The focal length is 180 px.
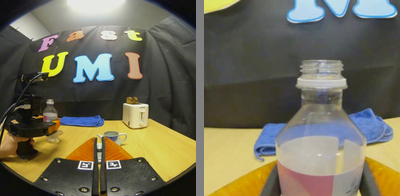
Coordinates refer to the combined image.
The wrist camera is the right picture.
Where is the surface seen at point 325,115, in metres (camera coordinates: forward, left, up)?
(0.105, -0.014, -0.012)

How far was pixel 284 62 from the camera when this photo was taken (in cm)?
55.1

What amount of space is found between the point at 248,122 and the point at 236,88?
0.446ft

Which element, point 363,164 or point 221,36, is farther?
point 221,36

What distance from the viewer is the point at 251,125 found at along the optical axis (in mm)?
609

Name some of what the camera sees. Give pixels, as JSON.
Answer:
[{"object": "water bottle", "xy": [320, 169]}]

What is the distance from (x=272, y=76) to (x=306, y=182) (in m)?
0.49

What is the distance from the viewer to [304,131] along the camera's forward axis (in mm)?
103

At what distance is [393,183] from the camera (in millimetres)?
91

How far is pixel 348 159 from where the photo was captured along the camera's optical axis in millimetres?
96

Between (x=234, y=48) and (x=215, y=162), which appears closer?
(x=215, y=162)

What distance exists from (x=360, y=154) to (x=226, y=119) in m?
0.60

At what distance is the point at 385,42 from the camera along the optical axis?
52.2 cm

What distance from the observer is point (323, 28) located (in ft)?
1.72

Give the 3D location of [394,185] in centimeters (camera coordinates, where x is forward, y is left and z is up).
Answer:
(8.8, -5.5, -6.3)

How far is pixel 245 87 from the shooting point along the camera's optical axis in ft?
1.89

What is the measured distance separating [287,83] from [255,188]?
1.576ft
